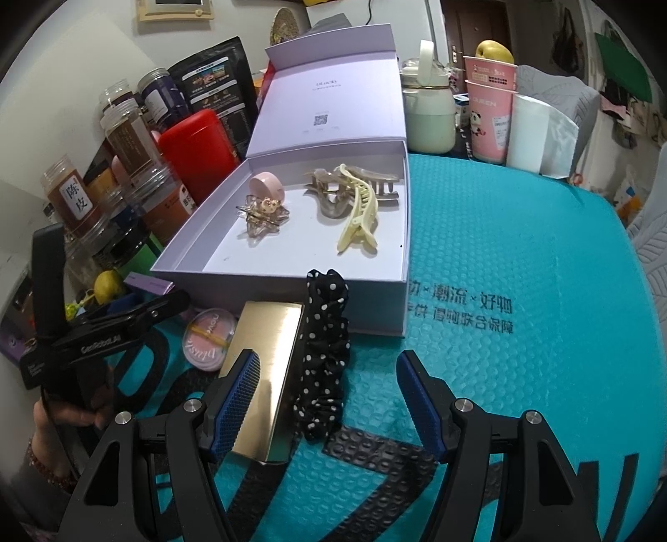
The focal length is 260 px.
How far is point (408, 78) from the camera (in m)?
0.27
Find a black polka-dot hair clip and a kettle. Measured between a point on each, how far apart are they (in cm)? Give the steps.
Black polka-dot hair clip: at (318, 409), depth ≈ 13.4 cm
Kettle: at (429, 106), depth ≈ 28.8 cm
Offset across the image ≈ 36.6 cm
Depth offset = 28.8 − 13.4 = 15.4 cm
Straight-line distance = √(offset across the image² + depth offset²) = √(36.6² + 15.4²) = 39.7 cm
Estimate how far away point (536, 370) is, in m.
0.13
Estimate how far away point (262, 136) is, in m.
0.33
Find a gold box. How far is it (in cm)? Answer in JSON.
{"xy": [269, 328], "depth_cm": 15.7}
